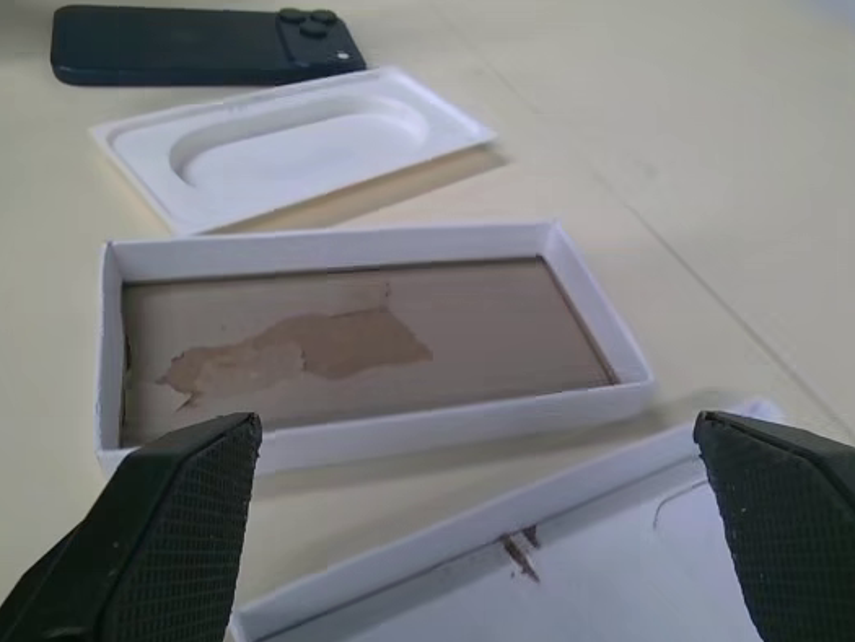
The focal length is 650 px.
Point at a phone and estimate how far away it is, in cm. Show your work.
Pixel: (103, 44)
Opposite edges: (52, 45), (355, 45)
Apparent span = 355 − 52 = 303 px
Actual span ≈ 15.9 cm
Distance from the camera = focal length × actual span ÷ apparent span = 650 × 15.9 ÷ 303 = 34.1 cm
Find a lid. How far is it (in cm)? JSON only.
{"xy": [215, 163], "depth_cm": 29.7}
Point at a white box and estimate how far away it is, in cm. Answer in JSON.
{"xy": [298, 251], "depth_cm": 24.7}
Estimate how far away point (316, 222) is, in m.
0.28
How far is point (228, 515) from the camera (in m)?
0.09
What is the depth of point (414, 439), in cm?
20.5
